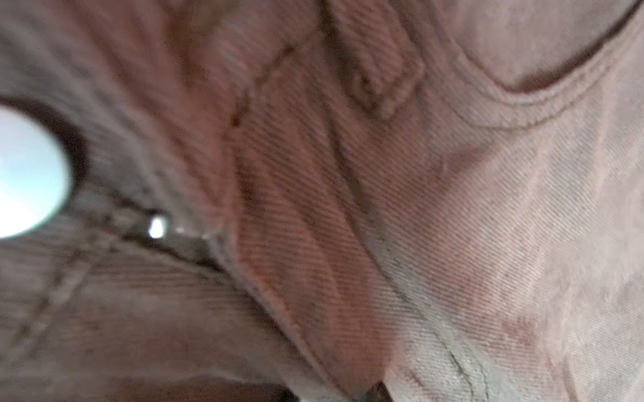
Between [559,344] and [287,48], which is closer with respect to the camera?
[287,48]

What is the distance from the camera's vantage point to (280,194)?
0.077 meters

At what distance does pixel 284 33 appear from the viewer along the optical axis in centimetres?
6.9

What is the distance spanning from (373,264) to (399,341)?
0.095 ft

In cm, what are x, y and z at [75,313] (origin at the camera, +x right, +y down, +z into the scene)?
(-5.1, 2.2, 6.5)

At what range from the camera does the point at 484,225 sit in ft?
0.321

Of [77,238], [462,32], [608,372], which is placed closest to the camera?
[77,238]

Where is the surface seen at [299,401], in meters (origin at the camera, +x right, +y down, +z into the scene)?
(-0.006, 0.053, 0.085)

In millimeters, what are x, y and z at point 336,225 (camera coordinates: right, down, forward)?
(4, 7, 86)

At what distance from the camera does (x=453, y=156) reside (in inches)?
3.54

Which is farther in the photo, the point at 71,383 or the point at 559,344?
the point at 559,344

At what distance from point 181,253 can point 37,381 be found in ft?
0.127

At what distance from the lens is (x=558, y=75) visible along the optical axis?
0.098 metres

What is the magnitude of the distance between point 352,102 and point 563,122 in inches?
3.00

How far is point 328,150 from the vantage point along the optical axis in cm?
8.1

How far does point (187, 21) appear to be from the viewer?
0.061 m

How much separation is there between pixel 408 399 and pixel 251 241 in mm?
78

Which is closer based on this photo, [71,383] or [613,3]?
[71,383]

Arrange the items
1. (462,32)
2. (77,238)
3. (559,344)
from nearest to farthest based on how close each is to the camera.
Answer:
(77,238) → (462,32) → (559,344)

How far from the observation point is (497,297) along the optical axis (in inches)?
4.21

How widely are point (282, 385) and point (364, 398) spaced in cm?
2.6

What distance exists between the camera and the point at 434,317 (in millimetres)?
102

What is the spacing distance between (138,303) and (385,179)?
0.216ft
